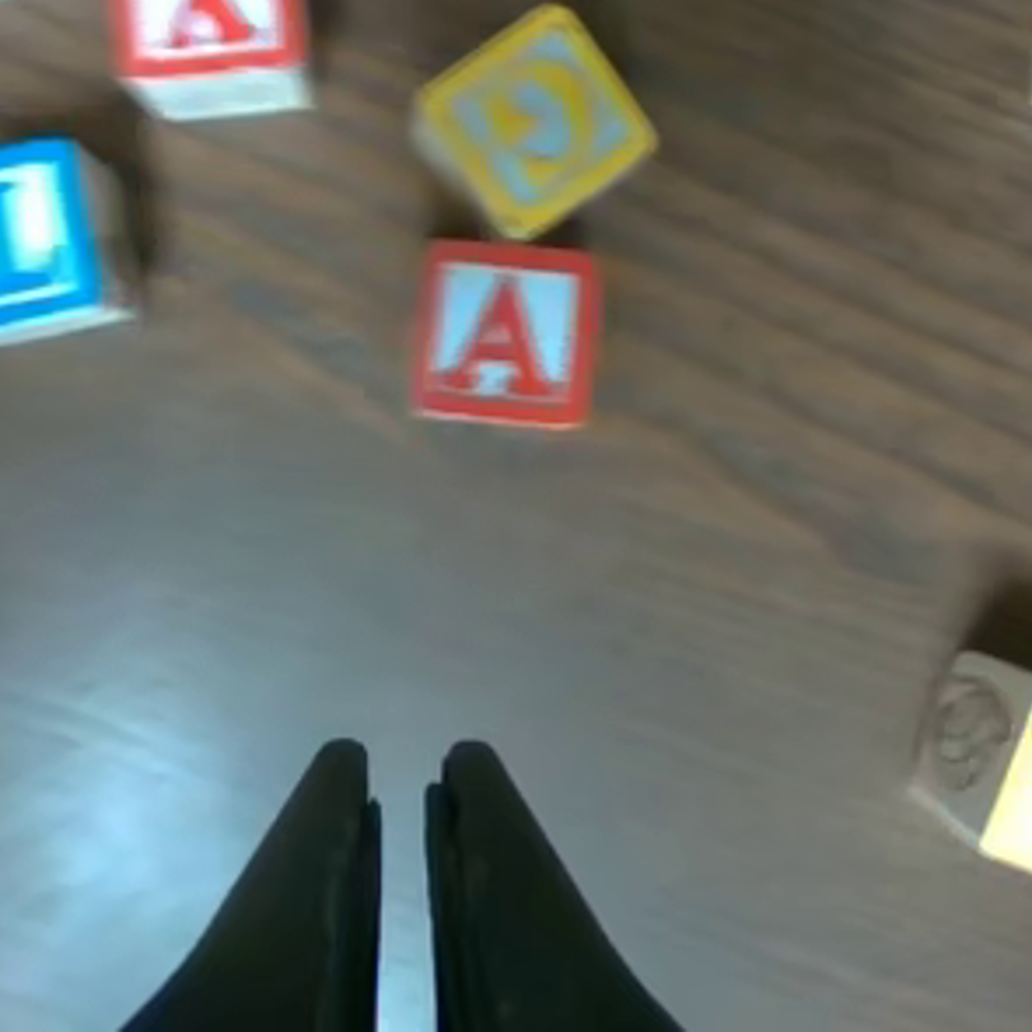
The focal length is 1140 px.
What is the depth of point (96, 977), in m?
0.227
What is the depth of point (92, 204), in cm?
20.2
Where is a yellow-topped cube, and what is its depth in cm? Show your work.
Position in the image: (533, 127)
Edges: (455, 180), (610, 71)
Apparent size = √((610 − 455)² + (180 − 71)²) = 189 px
True size ≈ 3.2 cm
Depth = focal length × true size ÷ apparent size = 1140 × 3.2 ÷ 189 = 19.3 cm
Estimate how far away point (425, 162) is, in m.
0.222
